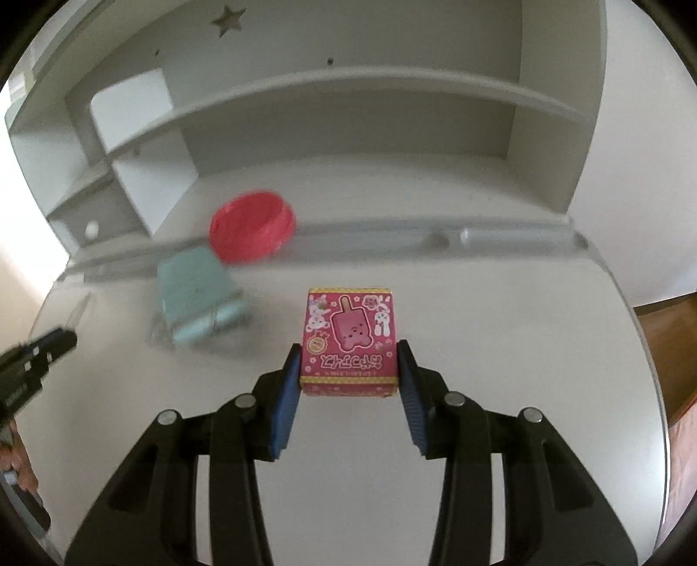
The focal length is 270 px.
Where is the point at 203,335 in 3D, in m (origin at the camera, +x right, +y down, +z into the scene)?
(-0.090, 0.032, 0.145)

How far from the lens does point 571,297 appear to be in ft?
0.423

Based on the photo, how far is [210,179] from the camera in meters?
0.313

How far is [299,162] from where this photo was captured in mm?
295

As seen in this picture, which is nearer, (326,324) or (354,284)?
(326,324)

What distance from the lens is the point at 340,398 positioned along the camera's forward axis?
112 millimetres

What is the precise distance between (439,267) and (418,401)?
9.9 centimetres

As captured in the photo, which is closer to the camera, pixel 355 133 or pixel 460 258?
pixel 460 258

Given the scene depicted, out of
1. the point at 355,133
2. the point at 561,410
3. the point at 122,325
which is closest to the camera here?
the point at 561,410

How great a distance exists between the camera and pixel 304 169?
278 mm

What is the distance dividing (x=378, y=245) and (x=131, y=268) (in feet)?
0.785

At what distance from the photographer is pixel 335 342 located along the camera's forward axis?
0.365ft

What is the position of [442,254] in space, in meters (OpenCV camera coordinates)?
(0.060, -0.020, 0.166)

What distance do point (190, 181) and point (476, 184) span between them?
1.270ft

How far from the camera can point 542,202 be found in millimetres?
199

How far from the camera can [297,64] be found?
0.783 ft

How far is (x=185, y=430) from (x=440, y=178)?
10.51 inches

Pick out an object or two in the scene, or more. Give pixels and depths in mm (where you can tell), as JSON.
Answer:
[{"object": "red lid", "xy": [252, 230]}, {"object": "teal box", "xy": [196, 300], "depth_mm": 162}, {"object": "pink carton", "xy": [350, 344], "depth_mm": 111}]
